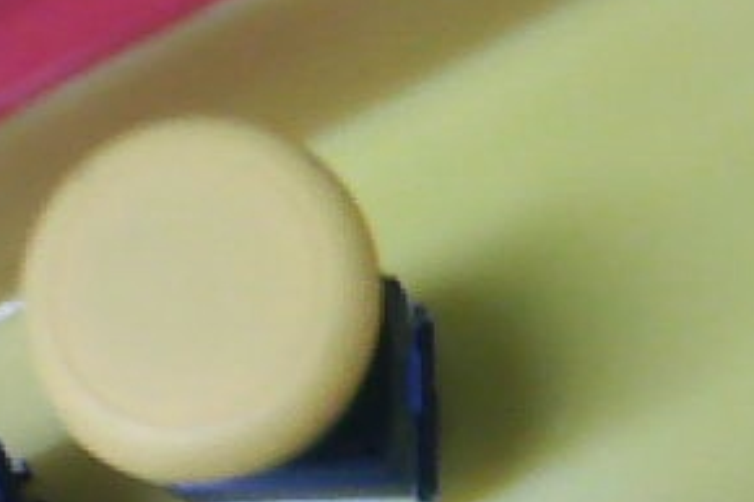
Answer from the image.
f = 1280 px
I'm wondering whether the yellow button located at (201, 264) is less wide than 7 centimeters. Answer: Yes
